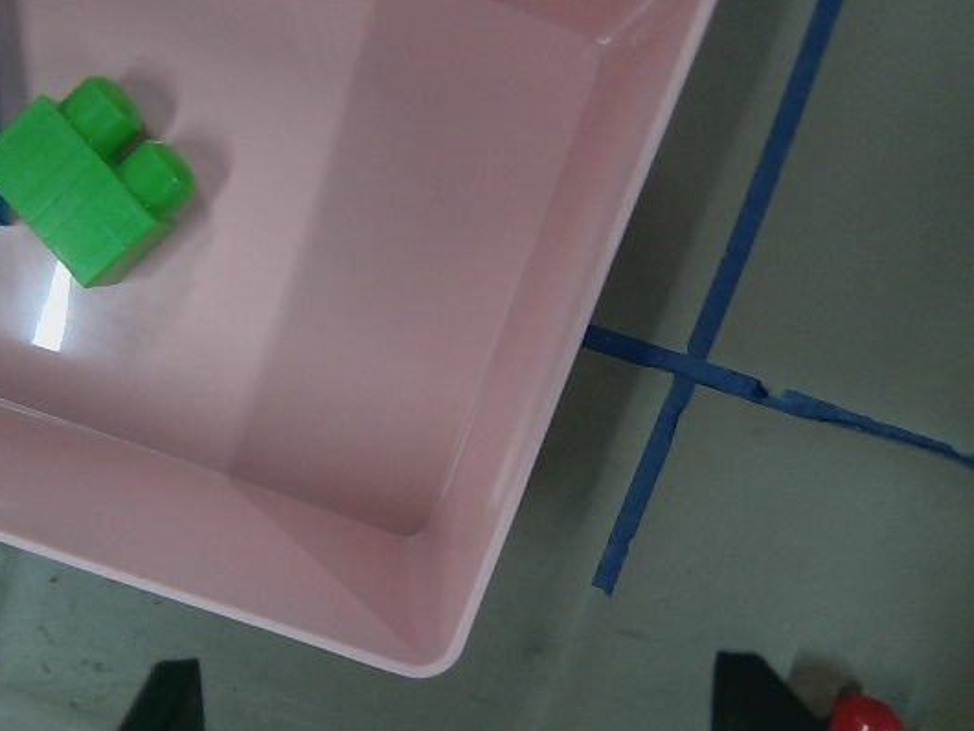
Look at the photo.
Compute the x-y correction (end-effector frame, no approach) needed to point the gripper at the shallow pink plastic box @ (278, 432). In inches, please. Answer in a sentence.
To aim the arm at the shallow pink plastic box @ (278, 432), jog it 2.4 inches left and 0.3 inches up.
Approach-axis distance from fingertips to the shallow pink plastic box @ (278, 432), please. In inches, please. Answer in a sentence.
Measured along the approach axis, the fingertips are short of the shallow pink plastic box @ (278, 432) by 8.2 inches.
